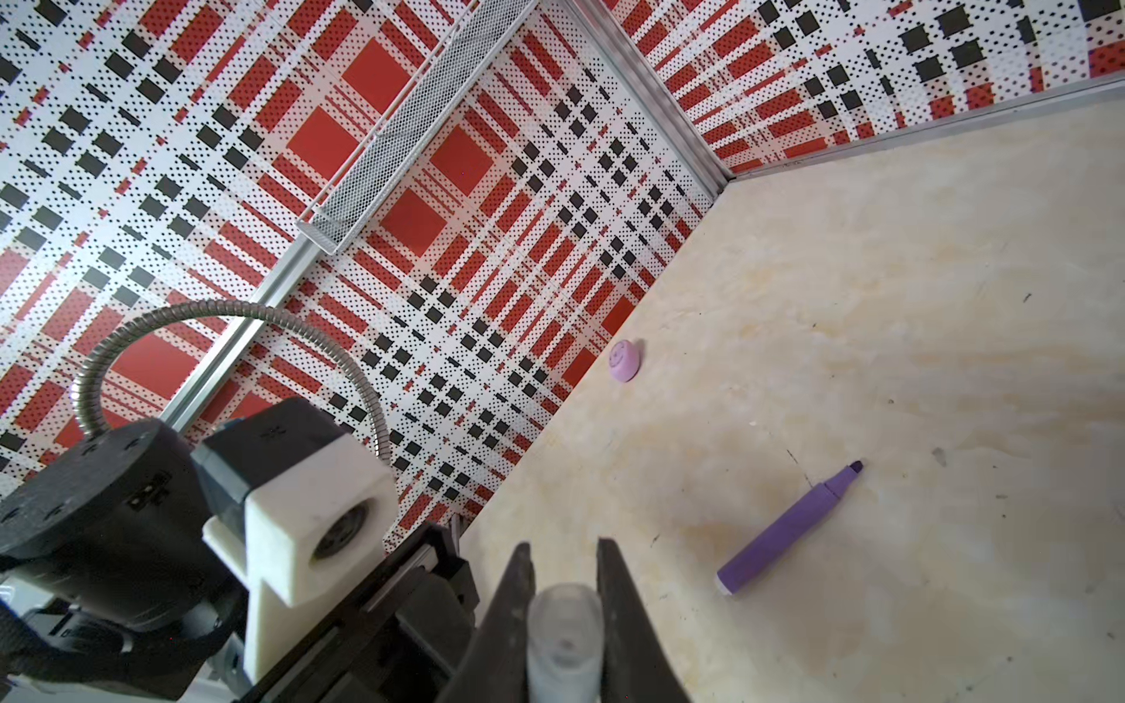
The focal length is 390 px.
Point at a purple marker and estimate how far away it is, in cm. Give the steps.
Location: (818, 501)
Edges: (719, 589), (862, 464)
Apparent span = √((862 − 719)² + (589 − 464)²) = 190 px
Physical span ≈ 12.2 cm
Distance from the camera = focal length × physical span ÷ apparent span = 390 × 12.2 ÷ 190 = 25.0 cm
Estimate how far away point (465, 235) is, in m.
0.615
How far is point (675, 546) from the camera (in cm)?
33.1
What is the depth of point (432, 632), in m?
0.144
